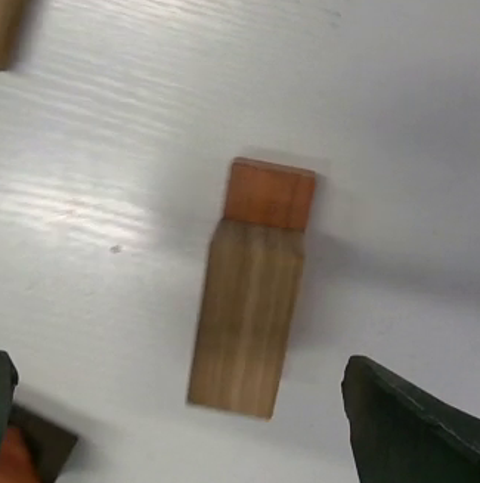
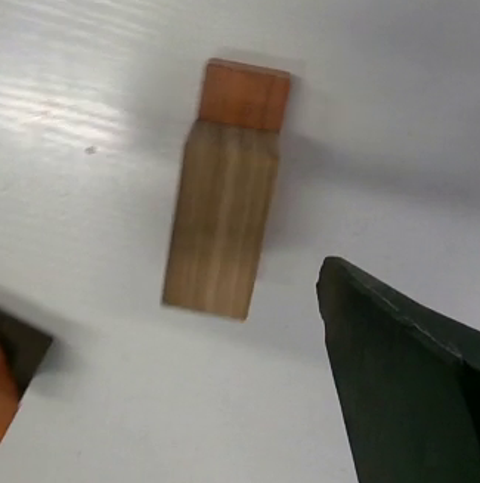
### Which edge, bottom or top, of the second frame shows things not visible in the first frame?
Bottom.

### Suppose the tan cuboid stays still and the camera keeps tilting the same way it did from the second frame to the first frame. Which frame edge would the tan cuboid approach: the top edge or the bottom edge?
The bottom edge.

